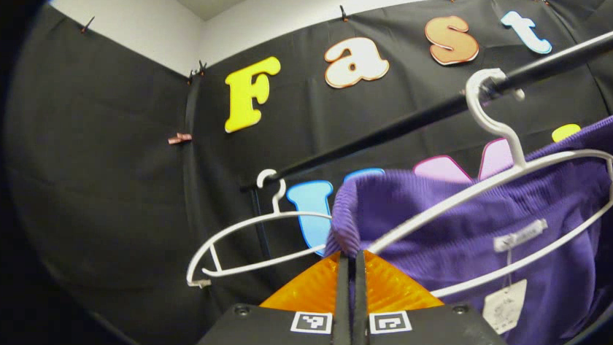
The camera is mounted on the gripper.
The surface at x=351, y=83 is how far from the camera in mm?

757 millimetres

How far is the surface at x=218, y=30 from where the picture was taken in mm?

1563 millimetres

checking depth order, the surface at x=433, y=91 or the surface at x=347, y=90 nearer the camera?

The surface at x=433, y=91

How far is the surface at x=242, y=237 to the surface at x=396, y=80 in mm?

873 millimetres

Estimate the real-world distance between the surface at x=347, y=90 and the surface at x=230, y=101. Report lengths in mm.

516 millimetres

